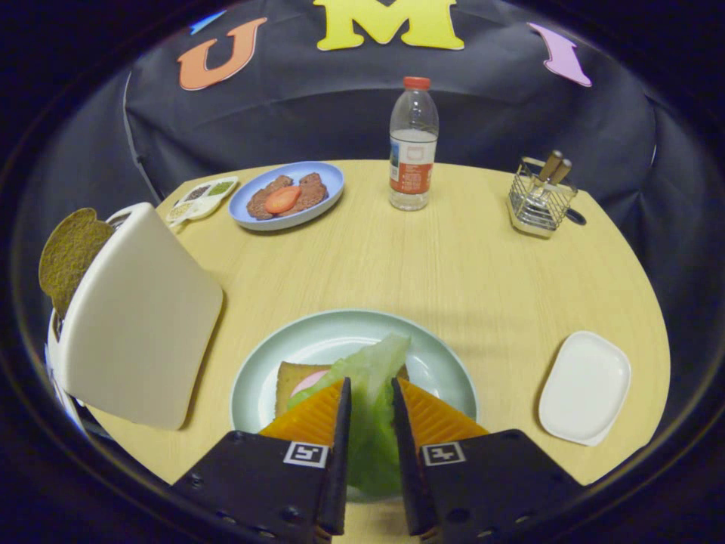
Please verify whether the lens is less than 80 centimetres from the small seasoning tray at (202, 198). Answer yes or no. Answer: Yes
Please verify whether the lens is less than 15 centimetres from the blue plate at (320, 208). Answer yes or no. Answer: No
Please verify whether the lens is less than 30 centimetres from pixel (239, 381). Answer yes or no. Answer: Yes
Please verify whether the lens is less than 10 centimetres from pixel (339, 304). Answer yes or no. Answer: No
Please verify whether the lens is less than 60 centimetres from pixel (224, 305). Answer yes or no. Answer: Yes
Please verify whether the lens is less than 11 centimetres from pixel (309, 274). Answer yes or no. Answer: No
